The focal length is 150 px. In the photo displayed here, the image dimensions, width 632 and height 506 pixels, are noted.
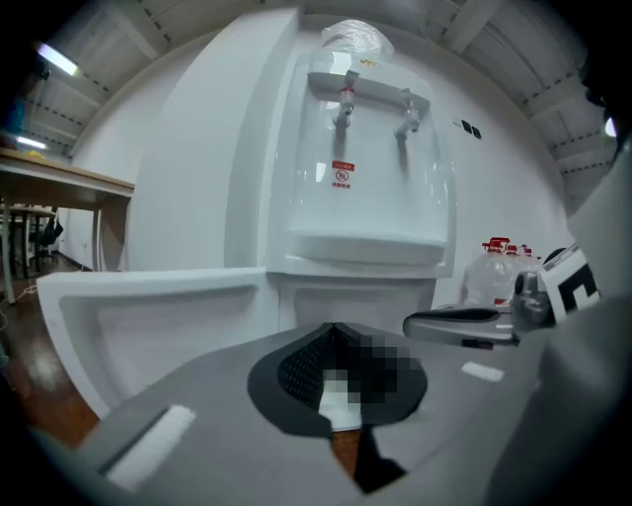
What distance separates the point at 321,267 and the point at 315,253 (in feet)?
0.067

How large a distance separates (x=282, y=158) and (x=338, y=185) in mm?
89

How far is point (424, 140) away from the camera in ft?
0.683

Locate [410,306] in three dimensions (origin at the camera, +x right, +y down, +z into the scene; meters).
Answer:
(0.180, 0.107, 0.257)

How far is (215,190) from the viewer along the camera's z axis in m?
0.351

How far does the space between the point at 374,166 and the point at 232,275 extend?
10.39 inches

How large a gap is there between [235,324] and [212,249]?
257 millimetres

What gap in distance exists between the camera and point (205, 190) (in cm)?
34.8

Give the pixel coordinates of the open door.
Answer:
(148,306)

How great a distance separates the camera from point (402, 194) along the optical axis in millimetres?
220

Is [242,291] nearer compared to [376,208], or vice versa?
[242,291]

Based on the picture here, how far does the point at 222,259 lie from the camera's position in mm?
361

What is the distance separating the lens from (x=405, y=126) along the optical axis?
188mm

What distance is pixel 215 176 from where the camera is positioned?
34.8 centimetres

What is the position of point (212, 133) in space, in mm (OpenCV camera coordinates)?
(-337, -378, 337)

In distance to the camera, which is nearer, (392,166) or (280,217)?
(280,217)

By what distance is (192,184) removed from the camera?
0.345 meters

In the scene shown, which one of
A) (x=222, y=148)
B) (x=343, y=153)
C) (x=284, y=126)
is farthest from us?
(x=222, y=148)
